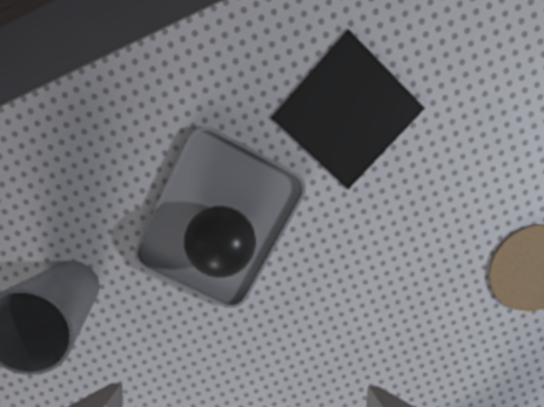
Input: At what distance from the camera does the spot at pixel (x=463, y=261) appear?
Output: 0.446 m
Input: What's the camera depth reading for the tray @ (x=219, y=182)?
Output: 0.408 m
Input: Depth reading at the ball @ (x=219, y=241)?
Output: 0.353 m
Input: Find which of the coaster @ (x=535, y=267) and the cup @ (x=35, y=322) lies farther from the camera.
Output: the coaster
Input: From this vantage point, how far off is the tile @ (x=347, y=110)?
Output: 0.406 m
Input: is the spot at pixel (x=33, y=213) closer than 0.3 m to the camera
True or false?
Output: false
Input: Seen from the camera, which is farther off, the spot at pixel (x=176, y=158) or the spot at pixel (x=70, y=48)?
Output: the spot at pixel (x=70, y=48)
